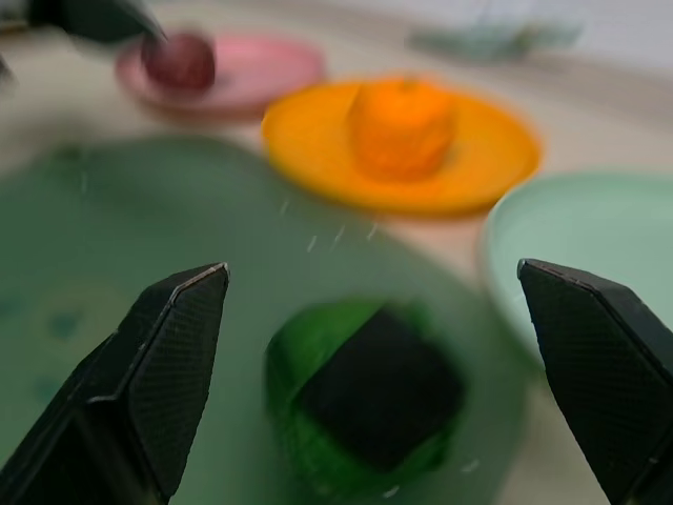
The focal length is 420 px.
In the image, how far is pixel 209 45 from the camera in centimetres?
36.8

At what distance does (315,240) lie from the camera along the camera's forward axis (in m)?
0.233

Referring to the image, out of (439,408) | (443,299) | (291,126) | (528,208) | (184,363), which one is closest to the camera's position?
(184,363)

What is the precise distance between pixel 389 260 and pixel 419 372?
0.107 metres

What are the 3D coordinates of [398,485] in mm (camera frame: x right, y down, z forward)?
(22, 76, 133)

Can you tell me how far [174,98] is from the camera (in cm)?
35.8

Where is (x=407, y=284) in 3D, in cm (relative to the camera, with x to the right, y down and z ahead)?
(3.8, 1.7, 20.7)

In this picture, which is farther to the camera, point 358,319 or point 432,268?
point 432,268

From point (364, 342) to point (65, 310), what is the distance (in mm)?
148

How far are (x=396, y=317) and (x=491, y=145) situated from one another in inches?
8.88

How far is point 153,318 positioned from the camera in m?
0.067

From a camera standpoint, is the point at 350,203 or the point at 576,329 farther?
the point at 350,203

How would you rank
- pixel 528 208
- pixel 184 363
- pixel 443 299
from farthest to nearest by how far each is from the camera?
pixel 528 208 → pixel 443 299 → pixel 184 363

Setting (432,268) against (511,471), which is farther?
(432,268)

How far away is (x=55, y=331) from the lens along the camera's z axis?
180mm

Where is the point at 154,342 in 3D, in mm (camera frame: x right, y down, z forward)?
(-27, 14, 64)

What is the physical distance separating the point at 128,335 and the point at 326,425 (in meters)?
0.064

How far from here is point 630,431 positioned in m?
0.063

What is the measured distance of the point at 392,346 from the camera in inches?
4.78

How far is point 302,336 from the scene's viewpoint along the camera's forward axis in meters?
0.126

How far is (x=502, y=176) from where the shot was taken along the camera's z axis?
27.3cm

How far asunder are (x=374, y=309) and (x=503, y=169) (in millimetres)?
195

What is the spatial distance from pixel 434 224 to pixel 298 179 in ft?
0.307
